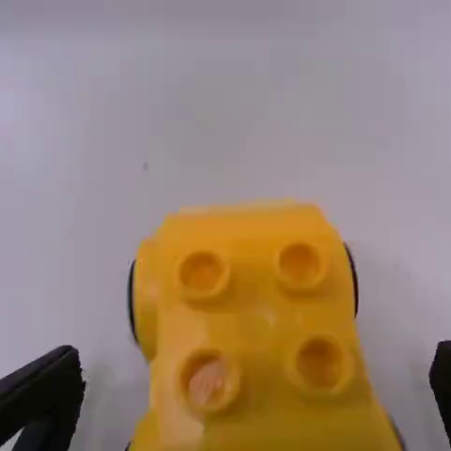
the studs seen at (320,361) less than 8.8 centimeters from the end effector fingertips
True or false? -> true
